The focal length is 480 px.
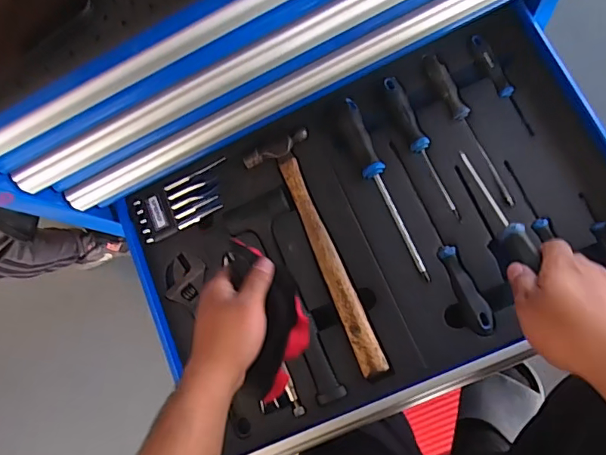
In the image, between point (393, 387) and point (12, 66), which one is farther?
point (393, 387)

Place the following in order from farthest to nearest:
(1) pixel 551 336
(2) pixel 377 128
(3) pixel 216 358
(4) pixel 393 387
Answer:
(2) pixel 377 128 → (4) pixel 393 387 → (3) pixel 216 358 → (1) pixel 551 336

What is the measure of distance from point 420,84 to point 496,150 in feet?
0.431

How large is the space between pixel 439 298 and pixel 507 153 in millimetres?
196

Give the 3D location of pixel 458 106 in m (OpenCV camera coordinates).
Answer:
(0.197, -0.153, 0.604)

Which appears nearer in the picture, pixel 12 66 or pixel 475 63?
pixel 12 66

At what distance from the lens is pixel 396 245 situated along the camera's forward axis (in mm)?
591

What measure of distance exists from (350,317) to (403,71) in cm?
33.1

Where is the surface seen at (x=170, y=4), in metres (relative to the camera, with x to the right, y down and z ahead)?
(-0.098, -0.165, 0.351)

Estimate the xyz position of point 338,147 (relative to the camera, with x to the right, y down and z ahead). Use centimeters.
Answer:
(4.8, -10.7, 63.5)

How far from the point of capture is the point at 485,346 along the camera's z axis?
1.799 feet

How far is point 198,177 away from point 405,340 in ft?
1.169

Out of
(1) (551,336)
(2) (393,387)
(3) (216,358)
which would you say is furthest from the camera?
(2) (393,387)

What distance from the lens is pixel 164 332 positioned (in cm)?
62.7

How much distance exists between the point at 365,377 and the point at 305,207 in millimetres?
226

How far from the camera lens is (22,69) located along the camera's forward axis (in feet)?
1.193

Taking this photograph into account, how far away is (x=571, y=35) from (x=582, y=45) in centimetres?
4.3

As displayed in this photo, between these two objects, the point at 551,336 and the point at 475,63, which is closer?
the point at 551,336

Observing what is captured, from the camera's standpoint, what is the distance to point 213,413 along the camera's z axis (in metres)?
0.395

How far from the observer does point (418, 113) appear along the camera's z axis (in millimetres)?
615

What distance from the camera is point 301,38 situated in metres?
0.507

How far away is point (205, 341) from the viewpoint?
1.386 ft

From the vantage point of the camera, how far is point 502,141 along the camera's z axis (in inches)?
23.08
